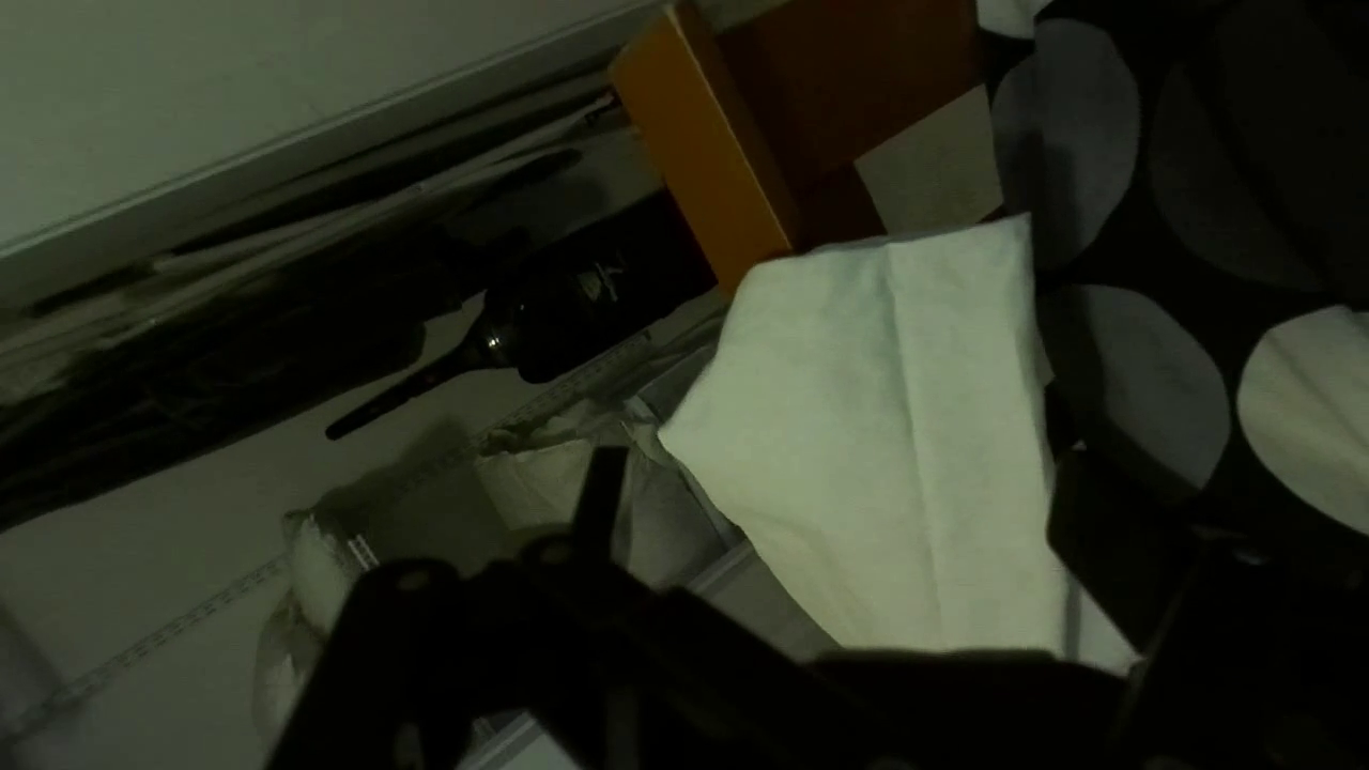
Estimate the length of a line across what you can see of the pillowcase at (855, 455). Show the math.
Physical size: about 15.4 cm
Opposite edges: (686, 473), (1046, 435)
Size in the image = sqrt((1046 - 686)^2 + (473 - 435)^2) = 362 px
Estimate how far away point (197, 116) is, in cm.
92.0
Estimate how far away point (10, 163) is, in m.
0.834
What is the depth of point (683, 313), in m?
2.016
